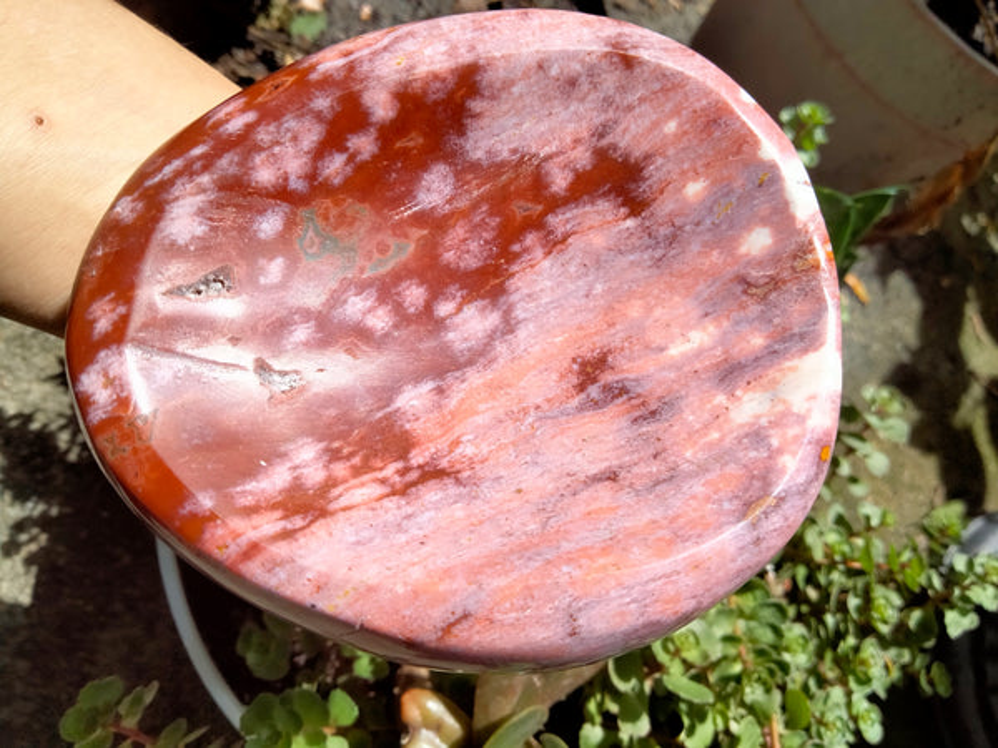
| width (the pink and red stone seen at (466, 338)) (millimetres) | 190 |
